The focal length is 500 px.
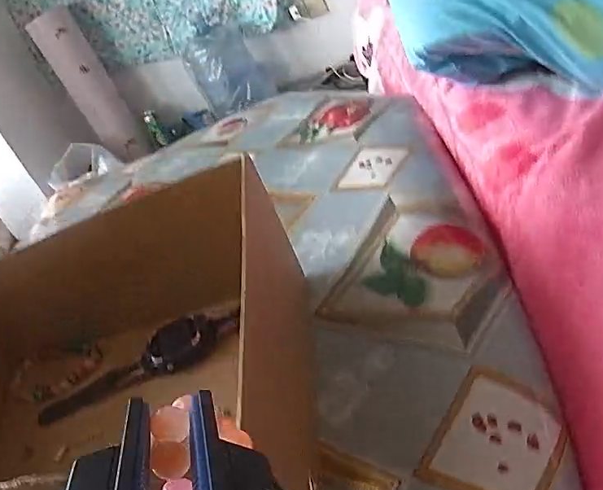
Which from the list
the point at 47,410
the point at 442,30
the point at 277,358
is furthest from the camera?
the point at 442,30

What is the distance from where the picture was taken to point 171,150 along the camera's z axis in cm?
72.0

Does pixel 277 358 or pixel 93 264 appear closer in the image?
pixel 277 358

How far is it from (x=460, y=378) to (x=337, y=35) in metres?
2.097

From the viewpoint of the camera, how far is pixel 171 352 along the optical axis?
353 millimetres

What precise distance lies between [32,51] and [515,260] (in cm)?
232.1

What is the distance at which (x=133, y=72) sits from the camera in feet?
6.961

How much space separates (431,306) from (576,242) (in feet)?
0.338

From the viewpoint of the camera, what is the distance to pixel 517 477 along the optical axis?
0.652ft

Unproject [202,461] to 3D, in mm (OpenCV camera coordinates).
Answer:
(-18, 42, 89)

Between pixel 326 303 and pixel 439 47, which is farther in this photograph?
pixel 439 47

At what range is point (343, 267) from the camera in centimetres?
37.9

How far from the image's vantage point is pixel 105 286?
0.382m

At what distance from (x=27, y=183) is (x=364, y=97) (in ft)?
5.457

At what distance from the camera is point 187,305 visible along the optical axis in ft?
1.307

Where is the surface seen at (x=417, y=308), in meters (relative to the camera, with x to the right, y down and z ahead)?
(0.074, 0.038, 0.309)

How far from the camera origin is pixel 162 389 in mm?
343

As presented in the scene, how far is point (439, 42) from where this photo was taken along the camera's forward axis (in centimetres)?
40.8

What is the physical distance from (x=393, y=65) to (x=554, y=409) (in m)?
0.530

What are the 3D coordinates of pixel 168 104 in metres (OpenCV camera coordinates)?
(-0.595, -0.668, 2.231)

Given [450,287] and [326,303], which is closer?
[450,287]

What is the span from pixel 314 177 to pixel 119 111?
1827 millimetres

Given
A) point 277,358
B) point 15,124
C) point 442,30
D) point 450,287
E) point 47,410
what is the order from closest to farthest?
1. point 277,358
2. point 450,287
3. point 47,410
4. point 442,30
5. point 15,124
